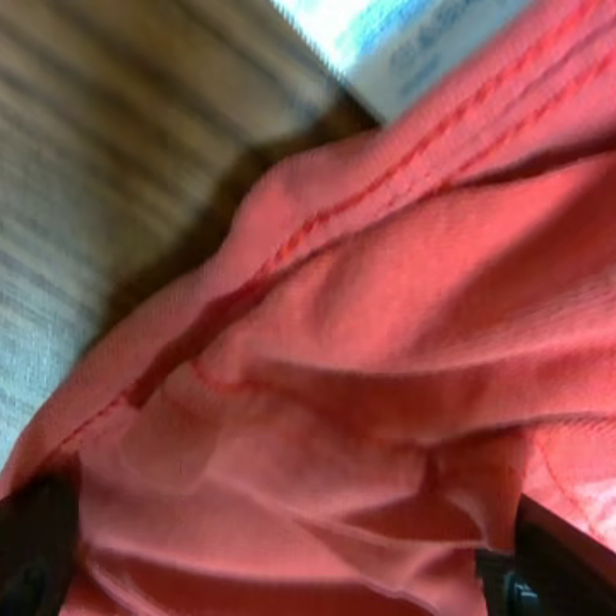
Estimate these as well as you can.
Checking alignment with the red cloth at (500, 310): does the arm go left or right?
right
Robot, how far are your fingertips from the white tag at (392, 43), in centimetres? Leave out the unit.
7.6
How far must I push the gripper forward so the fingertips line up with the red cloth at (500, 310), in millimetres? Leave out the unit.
6
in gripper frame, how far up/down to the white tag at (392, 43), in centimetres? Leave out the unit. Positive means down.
-7.1
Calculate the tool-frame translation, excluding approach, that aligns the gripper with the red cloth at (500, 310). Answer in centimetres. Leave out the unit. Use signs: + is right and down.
3.5, -3.5
